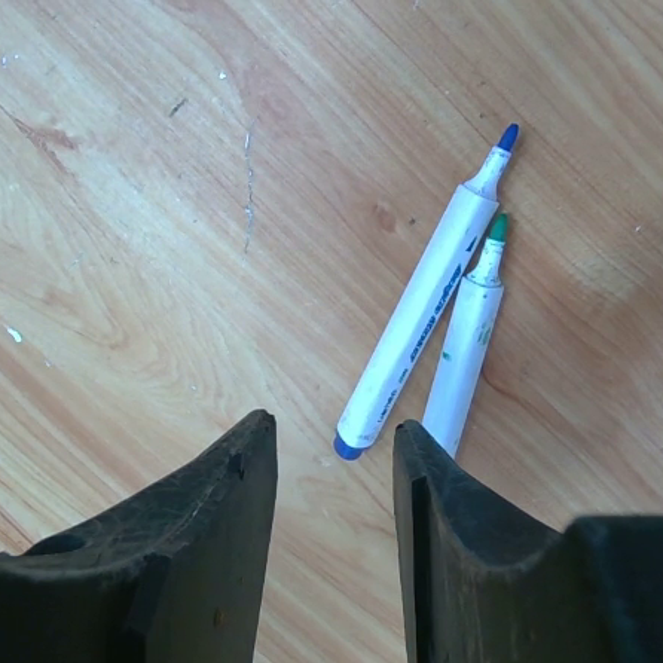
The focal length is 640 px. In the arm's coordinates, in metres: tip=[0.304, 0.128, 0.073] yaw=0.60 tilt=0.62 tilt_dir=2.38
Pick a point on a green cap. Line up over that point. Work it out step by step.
Green cap: at (497, 234)
Where the gripper would land: (366, 365)
Error right in the image ~ 0.039 m
Error up in the image ~ 0.041 m
Image right, in the arm's axes = (cos(yaw), sin(yaw)) = (cos(0.60), sin(0.60)) = (0.825, 0.565)
Image up, in the arm's axes = (-sin(yaw), cos(yaw)) = (-0.565, 0.825)
Move = error right * image right + error up * image up = 0.039 * (0.825, 0.565) + 0.041 * (-0.565, 0.825) = (0.009, 0.056) m
New position = tip + move = (0.304, 0.128) + (0.009, 0.056) = (0.313, 0.184) m
Distance to move = sqrt(0.009**2 + 0.056**2) = 0.057 m
Lined up before moving (within 0.02 m)? 0.057 >= 0.02, so no
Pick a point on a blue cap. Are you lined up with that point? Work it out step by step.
Blue cap: at (348, 454)
Where the gripper would land: (366, 365)
Error right in the image ~ -0.005 m
Error up in the image ~ -0.029 m
Image right, in the arm's axes = (cos(yaw), sin(yaw)) = (cos(0.60), sin(0.60)) = (0.825, 0.565)
Image up, in the arm's axes = (-sin(yaw), cos(yaw)) = (-0.565, 0.825)
Move = error right * image right + error up * image up = -0.005 * (0.825, 0.565) + (-0.029) * (-0.565, 0.825) = (0.012, -0.027) m
New position = tip + move = (0.304, 0.128) + (0.012, -0.027) = (0.316, 0.101) m
Distance to move = sqrt(0.012**2 + (-0.027)**2) = 0.030 m
Lined up (within 0.02 m)? 0.030 >= 0.02, so no
